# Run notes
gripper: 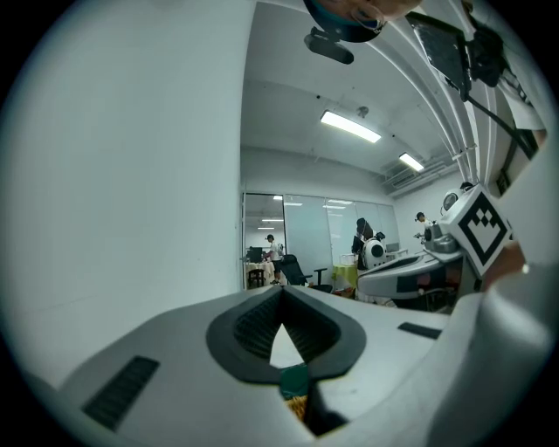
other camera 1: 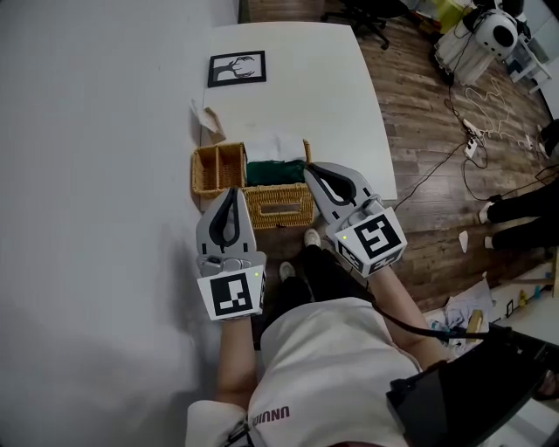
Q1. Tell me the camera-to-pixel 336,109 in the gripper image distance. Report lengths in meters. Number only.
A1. 1.5

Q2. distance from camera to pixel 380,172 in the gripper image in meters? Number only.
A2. 2.9

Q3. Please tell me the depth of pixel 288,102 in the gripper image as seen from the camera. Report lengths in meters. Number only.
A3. 1.5

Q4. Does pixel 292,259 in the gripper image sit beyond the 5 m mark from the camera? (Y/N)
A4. N

